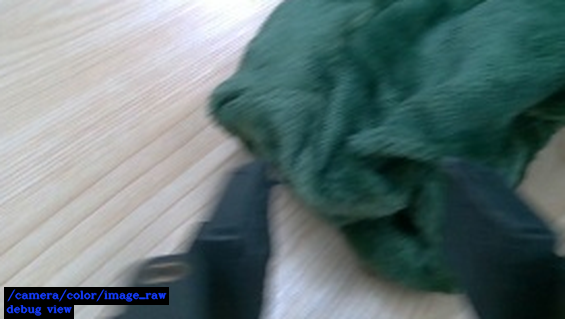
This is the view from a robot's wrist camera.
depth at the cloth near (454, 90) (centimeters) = 12.3
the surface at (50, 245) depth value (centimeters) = 16.8
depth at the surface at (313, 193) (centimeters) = 12.8
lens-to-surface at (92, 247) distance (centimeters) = 16.7
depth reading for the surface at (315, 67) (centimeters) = 13.8
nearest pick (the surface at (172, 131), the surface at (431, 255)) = surface at (431, 255)
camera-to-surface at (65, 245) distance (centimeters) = 16.8
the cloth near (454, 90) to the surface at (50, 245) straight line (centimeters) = 14.9
